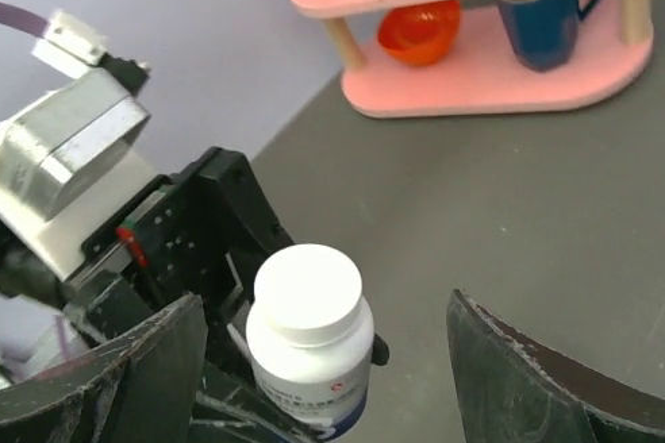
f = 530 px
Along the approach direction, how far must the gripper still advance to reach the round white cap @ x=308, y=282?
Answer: ~1.1 in.
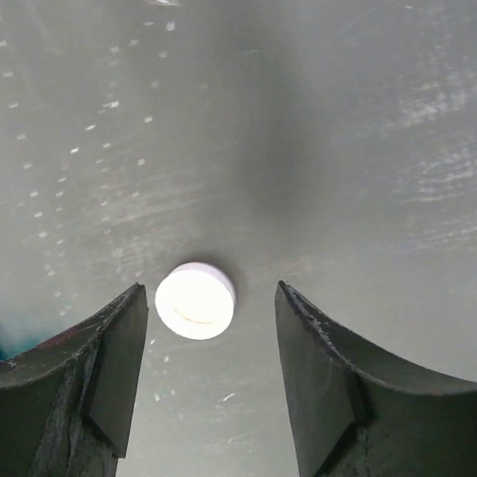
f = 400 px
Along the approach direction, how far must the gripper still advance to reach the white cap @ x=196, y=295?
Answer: ~1.2 in.
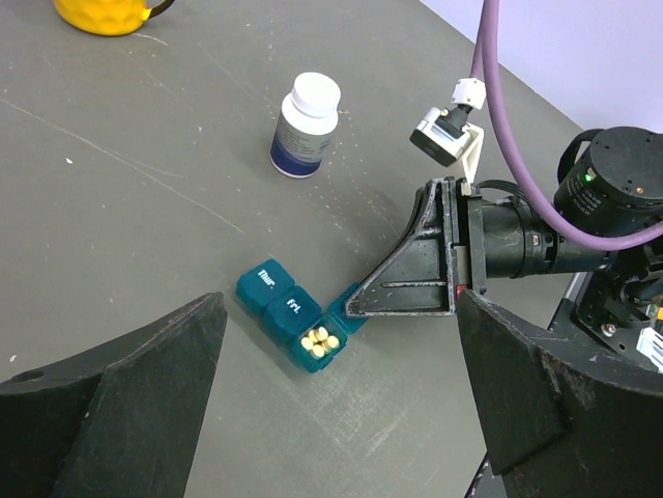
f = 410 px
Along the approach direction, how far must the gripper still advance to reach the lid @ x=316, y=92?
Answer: ~8.9 in.
